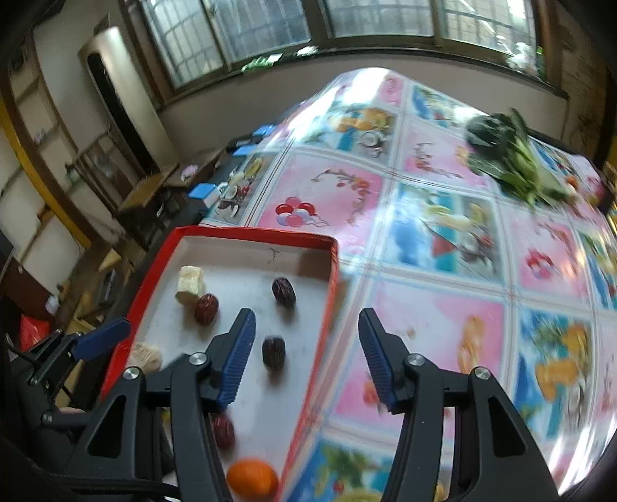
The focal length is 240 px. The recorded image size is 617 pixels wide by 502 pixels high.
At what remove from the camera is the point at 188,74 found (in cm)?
129.6

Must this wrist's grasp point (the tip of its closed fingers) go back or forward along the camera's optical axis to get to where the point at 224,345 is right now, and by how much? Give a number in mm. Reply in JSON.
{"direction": "back", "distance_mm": 43}

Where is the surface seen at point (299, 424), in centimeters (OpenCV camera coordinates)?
(-0.4, 11.0, 12.4)

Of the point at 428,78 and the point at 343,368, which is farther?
the point at 428,78

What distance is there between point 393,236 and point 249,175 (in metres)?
0.205

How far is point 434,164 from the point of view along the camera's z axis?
0.286m

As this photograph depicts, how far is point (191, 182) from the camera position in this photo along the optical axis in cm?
108.1

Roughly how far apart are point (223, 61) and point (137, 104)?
68.9 cm

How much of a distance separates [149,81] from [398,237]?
81.67 inches

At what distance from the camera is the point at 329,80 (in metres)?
0.980

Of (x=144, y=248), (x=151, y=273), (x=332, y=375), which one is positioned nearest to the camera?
(x=332, y=375)

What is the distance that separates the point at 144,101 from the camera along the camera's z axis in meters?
1.164

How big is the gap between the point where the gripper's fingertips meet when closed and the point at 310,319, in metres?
0.070

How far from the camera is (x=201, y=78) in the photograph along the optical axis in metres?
1.238

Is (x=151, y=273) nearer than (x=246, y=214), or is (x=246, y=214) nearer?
(x=151, y=273)

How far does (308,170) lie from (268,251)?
120 millimetres

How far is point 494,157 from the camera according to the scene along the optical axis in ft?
0.872

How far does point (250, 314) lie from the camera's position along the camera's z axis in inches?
4.39

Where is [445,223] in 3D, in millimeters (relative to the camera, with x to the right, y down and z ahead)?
(154, -35, 228)

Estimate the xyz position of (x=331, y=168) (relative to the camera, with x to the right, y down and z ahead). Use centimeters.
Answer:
(3.3, -11.0, 28.9)

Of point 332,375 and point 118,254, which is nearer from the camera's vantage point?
point 332,375

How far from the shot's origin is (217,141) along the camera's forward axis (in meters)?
1.486

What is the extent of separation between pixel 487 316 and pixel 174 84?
7.305 feet

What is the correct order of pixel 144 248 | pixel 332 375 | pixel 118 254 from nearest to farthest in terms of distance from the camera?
pixel 332 375, pixel 118 254, pixel 144 248

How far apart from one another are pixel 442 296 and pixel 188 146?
1965mm

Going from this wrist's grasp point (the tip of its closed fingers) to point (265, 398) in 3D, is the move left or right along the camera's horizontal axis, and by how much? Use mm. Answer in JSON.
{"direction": "left", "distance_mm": 33}

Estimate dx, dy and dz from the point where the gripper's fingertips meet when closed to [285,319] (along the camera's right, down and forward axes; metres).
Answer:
(-0.019, 0.020, 0.072)
